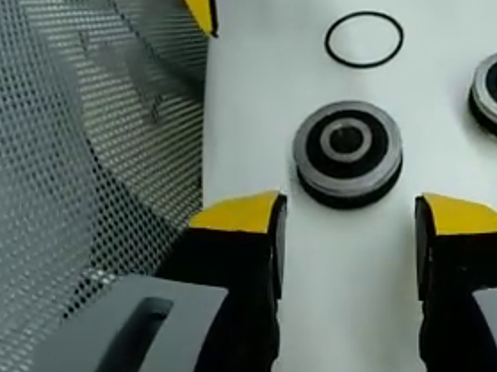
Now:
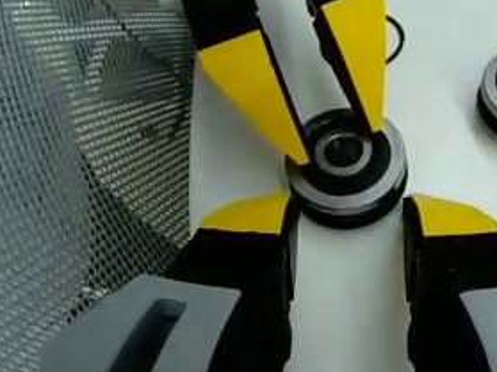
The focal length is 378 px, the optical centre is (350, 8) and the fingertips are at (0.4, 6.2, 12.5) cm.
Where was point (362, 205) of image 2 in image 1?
[360, 188]
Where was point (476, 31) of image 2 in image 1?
[470, 32]
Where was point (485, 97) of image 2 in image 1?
[475, 95]
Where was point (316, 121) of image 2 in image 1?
[322, 112]
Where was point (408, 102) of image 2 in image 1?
[405, 97]
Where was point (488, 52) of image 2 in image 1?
[480, 54]
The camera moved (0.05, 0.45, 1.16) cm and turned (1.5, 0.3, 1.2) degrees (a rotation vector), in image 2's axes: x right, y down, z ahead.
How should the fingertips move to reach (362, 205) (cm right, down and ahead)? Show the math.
Match in image 1: (360, 188)
Lens distortion: too large to triangulate
Depth by eye ≈ 11.1 cm
Right of the camera ≈ 0.4 cm
Down from the camera ≈ 6.4 cm
Offset = (right, down, depth) - fingertips = (0.4, 6.4, 11.1) - (0.4, 6.2, 12.5) = (0.0, 0.2, -1.4) cm
Between the fingers? yes
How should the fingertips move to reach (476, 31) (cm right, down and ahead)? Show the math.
Match in image 1: (470, 32)
Lens distortion: small
Without the rotation = (470, 32) rotated by (-1.5, -0.3, -1.2) degrees = (469, 39)
Shift in y = 39 - 31 = 8 px, too small to triangulate
Depth by eye ≈ 18.6 cm
Right of the camera ≈ 6.5 cm
Down from the camera ≈ 1.2 cm
Offset = (right, down, depth) - fingertips = (6.5, 1.2, 18.6) - (0.4, 6.2, 12.5) = (6.1, -5.0, 6.1) cm
Between the fingers? no
